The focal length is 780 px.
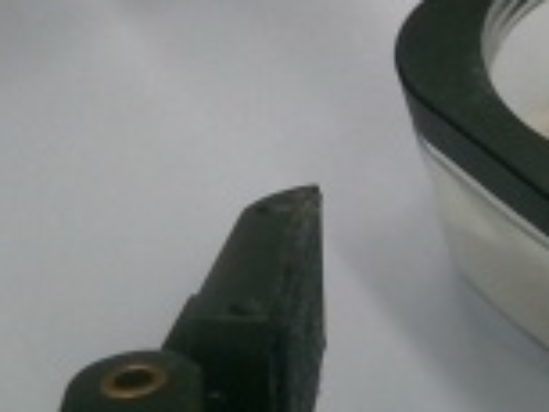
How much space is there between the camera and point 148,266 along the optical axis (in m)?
0.243

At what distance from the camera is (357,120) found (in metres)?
0.245

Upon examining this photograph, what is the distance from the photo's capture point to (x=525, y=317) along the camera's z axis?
0.182 m

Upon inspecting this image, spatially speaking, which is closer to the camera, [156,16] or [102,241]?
[102,241]

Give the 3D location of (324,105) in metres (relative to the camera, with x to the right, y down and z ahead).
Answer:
(0.017, -0.032, 0.252)

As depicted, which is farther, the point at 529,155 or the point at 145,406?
the point at 529,155

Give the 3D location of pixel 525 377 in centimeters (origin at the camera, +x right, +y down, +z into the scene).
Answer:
(6.2, 4.3, 18.6)

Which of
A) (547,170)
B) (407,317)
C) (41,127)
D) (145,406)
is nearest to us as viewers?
(145,406)

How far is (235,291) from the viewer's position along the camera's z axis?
0.078m

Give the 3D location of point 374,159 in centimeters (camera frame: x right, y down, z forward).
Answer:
(3.1, -1.4, 23.5)

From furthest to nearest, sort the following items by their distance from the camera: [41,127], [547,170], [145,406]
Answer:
[41,127]
[547,170]
[145,406]

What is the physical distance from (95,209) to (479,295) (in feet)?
0.420

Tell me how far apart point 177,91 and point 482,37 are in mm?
155

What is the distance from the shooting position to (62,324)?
0.243 meters

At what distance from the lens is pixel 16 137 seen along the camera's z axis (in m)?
0.290

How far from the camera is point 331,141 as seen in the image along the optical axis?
0.801 feet

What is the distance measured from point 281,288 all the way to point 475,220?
0.291 ft

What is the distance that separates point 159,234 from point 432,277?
0.087 meters

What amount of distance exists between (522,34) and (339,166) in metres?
0.091

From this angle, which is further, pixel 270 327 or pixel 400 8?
pixel 400 8

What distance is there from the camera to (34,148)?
28.5 cm

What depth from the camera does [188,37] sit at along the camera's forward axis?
0.289 metres

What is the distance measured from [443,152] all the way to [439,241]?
0.075 metres
